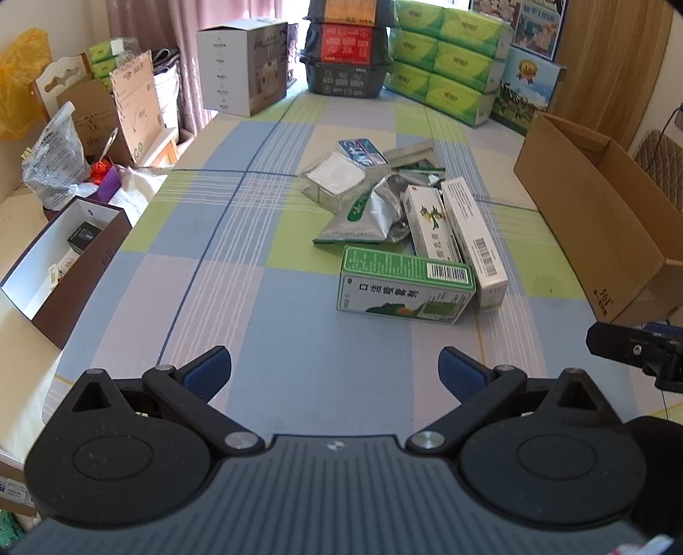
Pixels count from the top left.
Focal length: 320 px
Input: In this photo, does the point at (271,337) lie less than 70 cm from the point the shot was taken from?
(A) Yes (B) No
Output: A
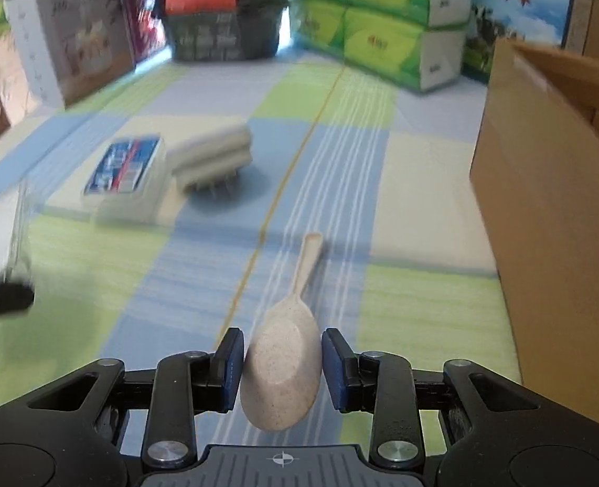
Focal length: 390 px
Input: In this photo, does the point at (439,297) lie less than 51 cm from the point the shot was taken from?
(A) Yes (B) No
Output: A
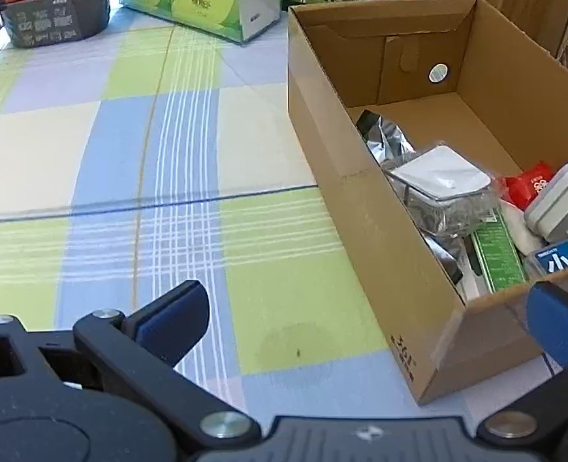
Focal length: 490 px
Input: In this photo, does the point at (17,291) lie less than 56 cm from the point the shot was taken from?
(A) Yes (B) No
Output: A
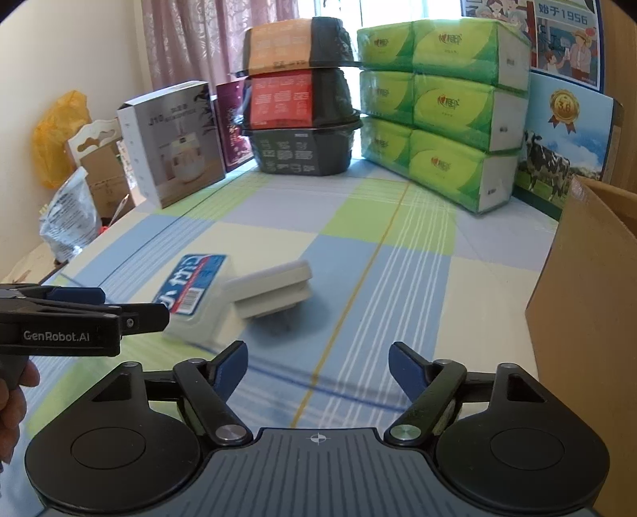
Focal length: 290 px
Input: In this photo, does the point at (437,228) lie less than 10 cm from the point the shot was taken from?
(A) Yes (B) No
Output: B
